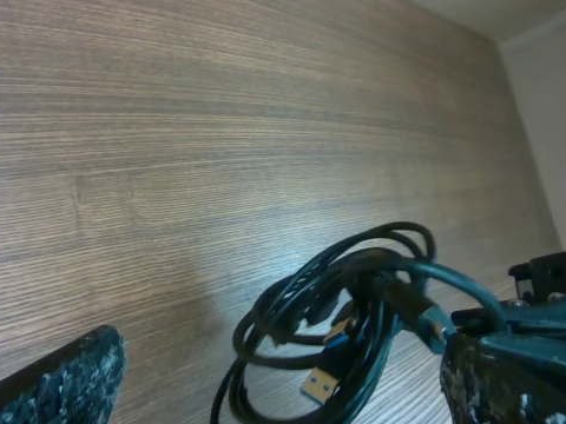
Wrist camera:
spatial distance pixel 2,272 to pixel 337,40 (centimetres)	43.7
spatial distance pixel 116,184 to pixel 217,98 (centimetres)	12.7
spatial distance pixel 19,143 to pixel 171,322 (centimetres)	15.6
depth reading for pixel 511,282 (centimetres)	64.4
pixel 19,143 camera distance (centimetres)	24.5
